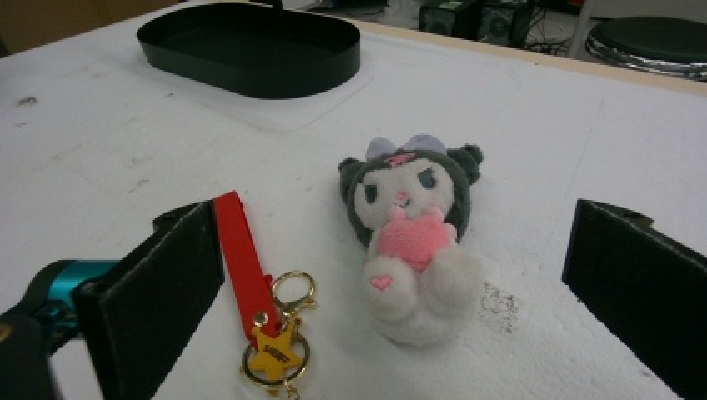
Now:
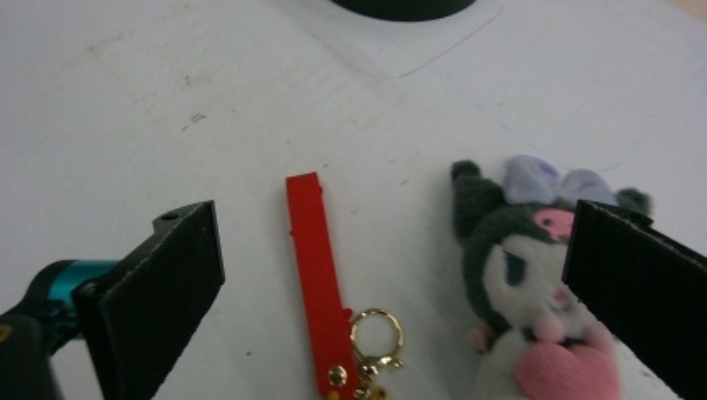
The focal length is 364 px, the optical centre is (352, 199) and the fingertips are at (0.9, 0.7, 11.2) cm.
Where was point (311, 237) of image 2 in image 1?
[234, 232]
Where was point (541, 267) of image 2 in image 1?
[385, 182]
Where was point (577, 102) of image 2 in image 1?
[435, 117]
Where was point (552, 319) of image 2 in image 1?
[397, 209]
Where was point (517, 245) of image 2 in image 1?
[370, 177]
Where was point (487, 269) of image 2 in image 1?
[355, 201]
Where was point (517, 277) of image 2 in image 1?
[373, 196]
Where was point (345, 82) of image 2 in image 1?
[259, 139]
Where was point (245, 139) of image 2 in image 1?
[181, 187]
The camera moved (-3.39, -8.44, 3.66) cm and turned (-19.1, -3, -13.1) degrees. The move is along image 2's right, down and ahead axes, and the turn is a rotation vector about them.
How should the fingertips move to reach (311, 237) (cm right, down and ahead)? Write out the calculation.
Same point in image 1: (234, 232)
Lens distortion: small
Corrected for the turn = (234, 232) rotated by (19.1, 3, 13.1) degrees = (260, 84)
Parallax in y = 84 - 237 = -153 px
Pixels from centre = 84 - 199 = -115 px
Depth = (focal length × move down - pixels from centre × move ahead) / parallax = (364 × (-8.44) - (-115) × 3.66) / (-153) = (-3072.16 - (-420.9)) / (-153) = -2651.26 / (-153) = 17.3 cm
Right of the camera = (x - centre x) × depth / focal length = (311 - 352) × 17.3 / 364 = -1.9 cm
Down from the camera = (y - centre y) × depth / focal length = (237 - 199) × 17.3 / 364 = 1.8 cm
From the fingertips = (right, down, depth) - fingertips = (-1.9, 1.8, 17.3) - (0.9, 0.7, 11.2) = (-2.8, 1.1, 6.1) cm
Would closing now pinch that exact spot? no
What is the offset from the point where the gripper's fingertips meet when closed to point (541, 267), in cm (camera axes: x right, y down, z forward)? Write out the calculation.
Same point in image 1: (385, 182)
Lens distortion: small
Corrected for the turn = (385, 182) rotated by (19.1, 3, 13.1) degrees = (425, 65)
Parallax in y = 65 - 267 = -202 px
Pixels from centre = 65 - 199 = -134 px
Depth = (focal length × move down - pixels from centre × move ahead) / parallax = (364 × (-8.44) - (-134) × 3.66) / (-202) = (-3072.16 - (-490.44)) / (-202) = -2581.72 / (-202) = 12.8 cm
Right of the camera = (x - centre x) × depth / focal length = (541 - 352) × 12.8 / 364 = 6.6 cm
Down from the camera = (y - centre y) × depth / focal length = (267 - 199) × 12.8 / 364 = 2.4 cm
From the fingertips = (right, down, depth) - fingertips = (6.6, 2.4, 12.8) - (0.9, 0.7, 11.2) = (5.7, 1.7, 1.6) cm
Would closing now pinch that exact spot? no
